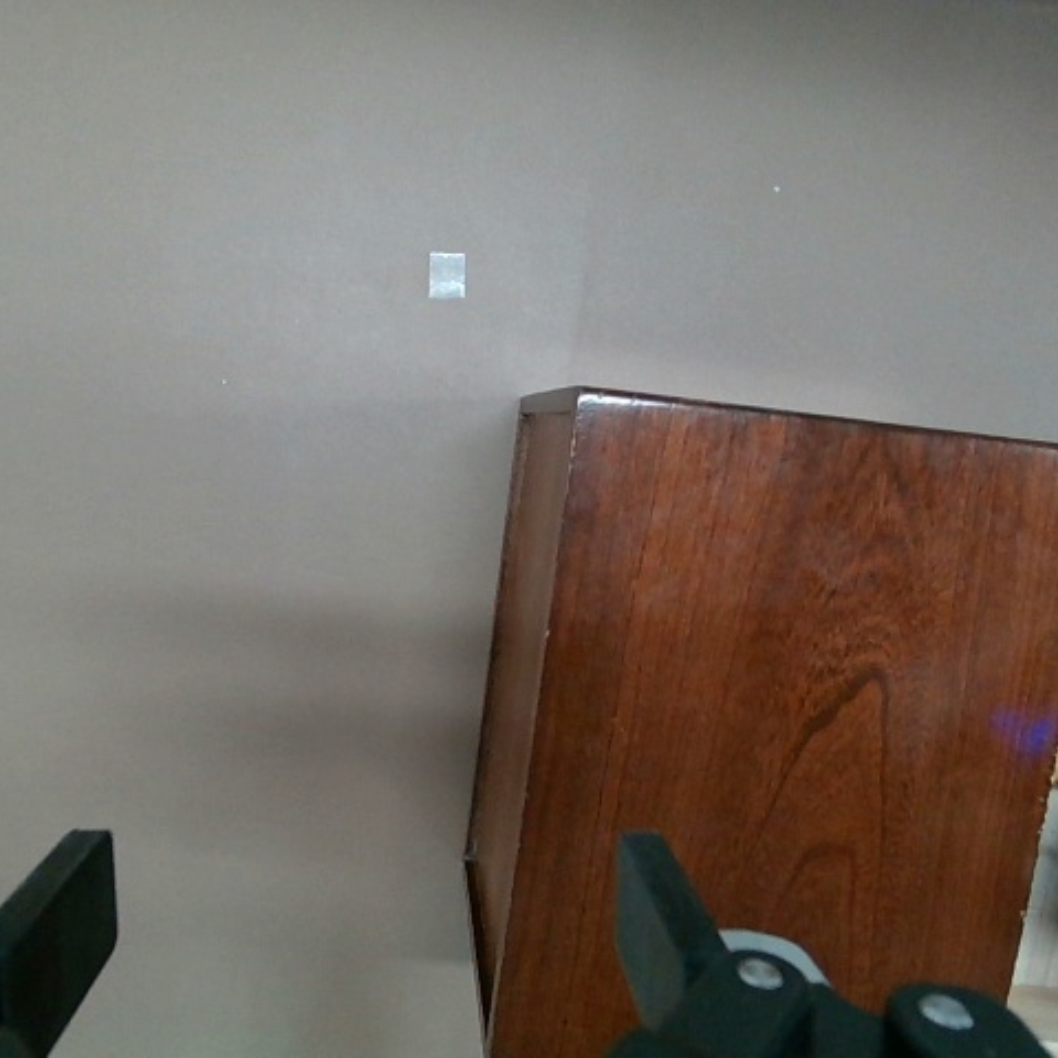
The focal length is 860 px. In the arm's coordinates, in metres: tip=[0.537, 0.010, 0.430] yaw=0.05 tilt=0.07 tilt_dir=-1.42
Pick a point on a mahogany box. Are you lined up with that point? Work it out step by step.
Mahogany box: pixel (770, 726)
Where the gripper would land: (402, 528)
Gap right in the picture ≈ 0.175 m
Gap up in the picture ≈ -0.067 m
Picture right, in the arm's axes = (cos(yaw), sin(yaw)) = (cos(0.05), sin(0.05)) = (0.999, 0.050)
Picture up, in the arm's axes = (-sin(yaw), cos(yaw)) = (-0.050, 0.999)
Move = gap right * picture right + gap up * picture up = 0.175 * (0.999, 0.050) + (-0.067) * (-0.050, 0.999) = (0.178, -0.058) m
Goal = tip + move = (0.537, 0.010) + (0.178, -0.058) = (0.715, -0.048) m
Distance to move = sqrt(0.178^2 + (-0.058)^2) = 0.187 m
Lined up (within 0.02 m)? 0.187 >= 0.02, so no
